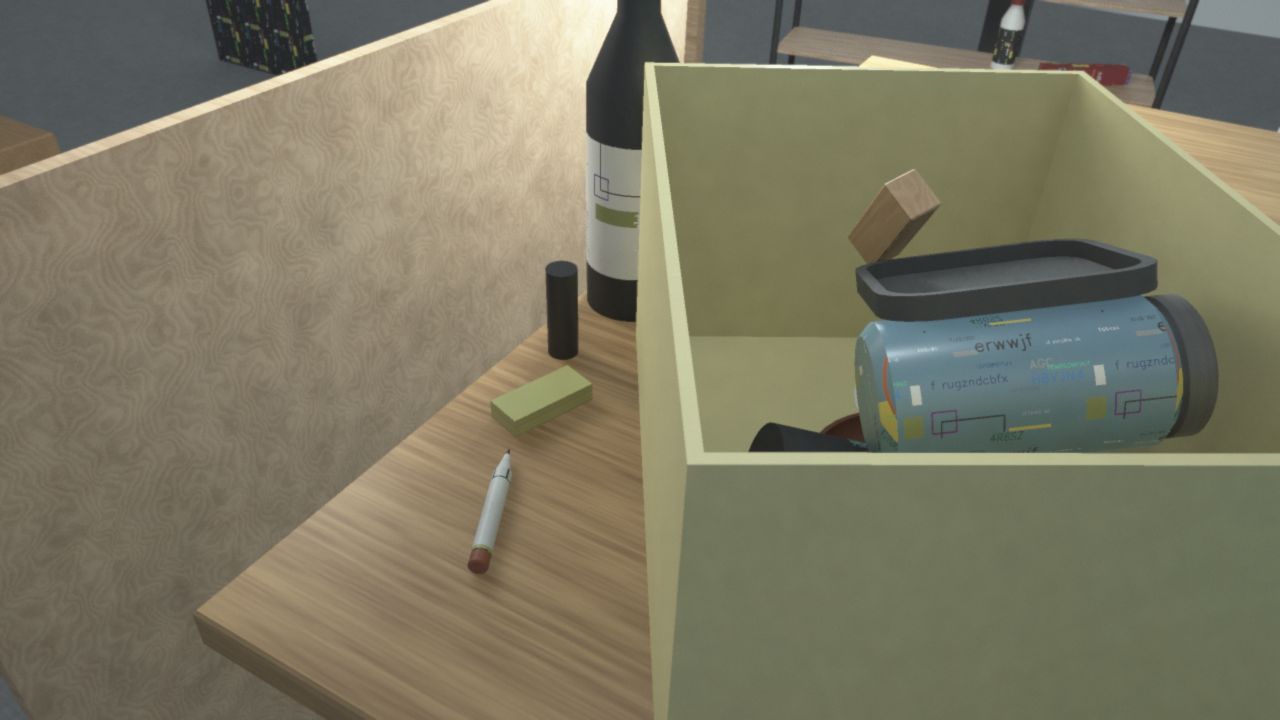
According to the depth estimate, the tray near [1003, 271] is 50 centimeters from the camera.
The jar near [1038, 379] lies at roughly 40 centimeters from the camera.
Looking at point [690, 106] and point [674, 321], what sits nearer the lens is point [674, 321].
